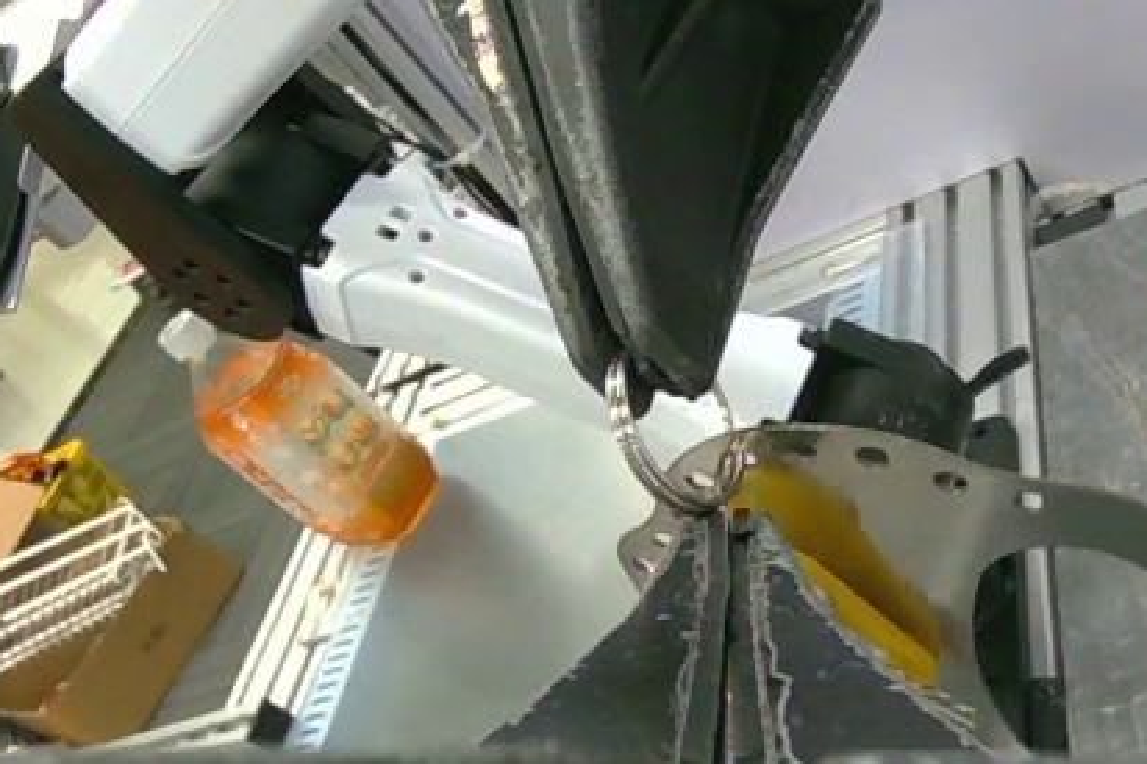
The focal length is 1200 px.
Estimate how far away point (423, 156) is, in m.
0.49
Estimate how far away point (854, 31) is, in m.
0.18
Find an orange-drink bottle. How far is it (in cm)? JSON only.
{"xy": [309, 440], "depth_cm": 76.8}
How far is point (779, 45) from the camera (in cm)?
17.6
